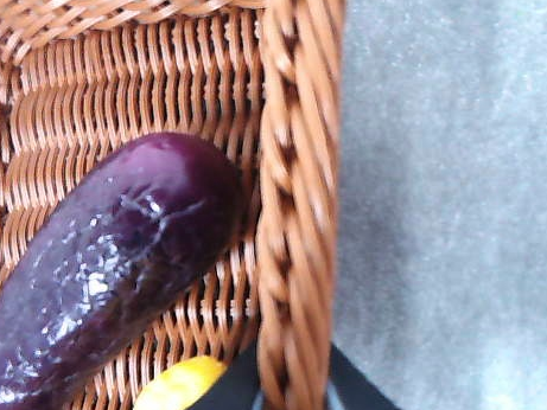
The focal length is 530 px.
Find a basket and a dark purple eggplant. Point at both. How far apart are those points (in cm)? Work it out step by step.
Basket: at (53, 59), depth ≈ 20.2 cm
Dark purple eggplant: at (151, 218), depth ≈ 13.2 cm
Gap in the image plane ≈ 8.4 cm
Depth gap = 20.2 − 13.2 = 7.0 cm
Total distance = √(gap in the image plane² + depth gap²) = √(8.4² + 7.0²) = 10.9 cm
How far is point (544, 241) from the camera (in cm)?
14.1
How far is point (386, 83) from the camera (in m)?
0.158
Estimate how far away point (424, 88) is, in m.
0.154
